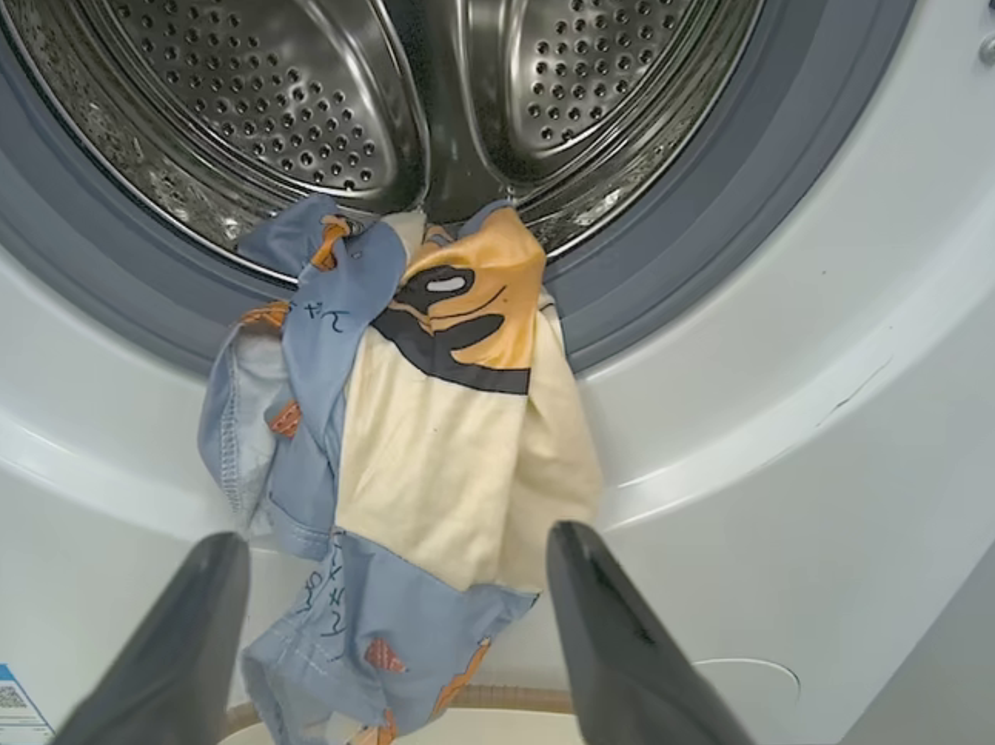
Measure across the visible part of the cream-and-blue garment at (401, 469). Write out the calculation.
Real size ≈ 20.3 cm
Opposite edges: (355, 227), (446, 705)
Apparent size = √((446 − 355)² + (705 − 227)²) = 487 px
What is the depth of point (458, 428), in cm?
27.0
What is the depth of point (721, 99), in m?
0.264
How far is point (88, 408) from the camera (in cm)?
30.3
